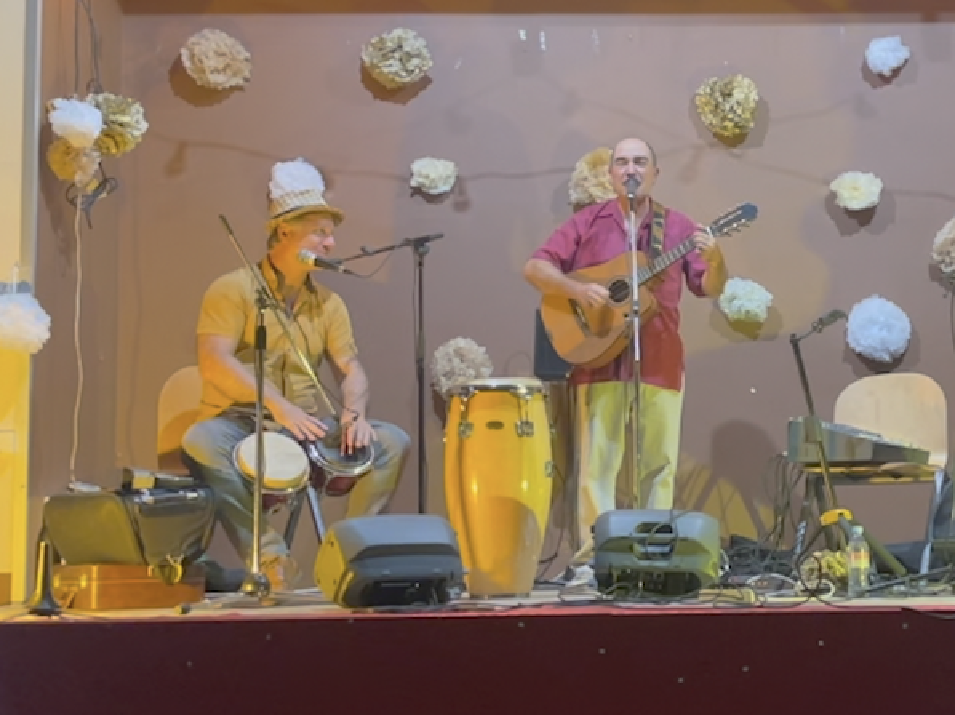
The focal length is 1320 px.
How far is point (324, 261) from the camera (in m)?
4.109
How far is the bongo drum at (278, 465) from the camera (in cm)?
414.5
